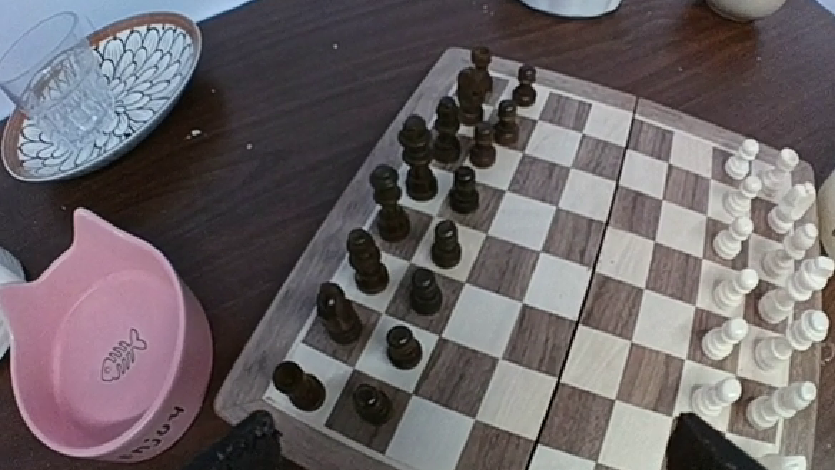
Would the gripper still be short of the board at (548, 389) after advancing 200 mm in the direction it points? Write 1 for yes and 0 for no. 0
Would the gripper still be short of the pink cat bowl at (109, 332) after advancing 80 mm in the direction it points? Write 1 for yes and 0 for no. 1
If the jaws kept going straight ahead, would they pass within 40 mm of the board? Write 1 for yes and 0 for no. 0
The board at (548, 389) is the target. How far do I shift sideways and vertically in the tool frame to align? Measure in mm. 33 mm to the right and 76 mm down.
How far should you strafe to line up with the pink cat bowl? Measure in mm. 215 mm to the left.
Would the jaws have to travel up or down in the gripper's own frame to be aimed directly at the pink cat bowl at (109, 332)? Down.
